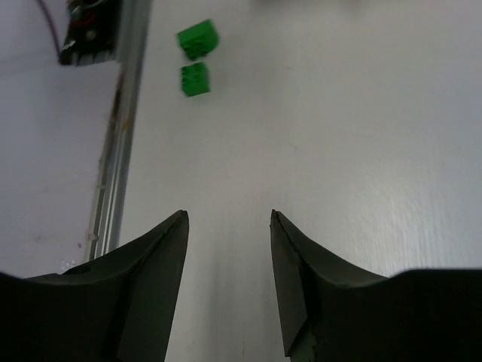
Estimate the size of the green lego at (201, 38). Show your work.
Actual span ≈ 4.7 cm
Opposite edges: (182, 48), (216, 32)
Span in the image = √((216 - 182)² + (48 - 32)²) = 38 px
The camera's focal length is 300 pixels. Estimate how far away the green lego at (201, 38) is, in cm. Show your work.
Depth = focal length · actual span / span in the image = 300 · 4.7 / 38 = 37.1 cm
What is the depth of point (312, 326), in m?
0.069
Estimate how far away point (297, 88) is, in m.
0.329
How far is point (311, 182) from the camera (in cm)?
29.7
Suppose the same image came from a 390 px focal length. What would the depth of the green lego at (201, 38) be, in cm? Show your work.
Depth = focal length · actual span / span in the image = 390 · 4.7 / 38 = 48.2 cm
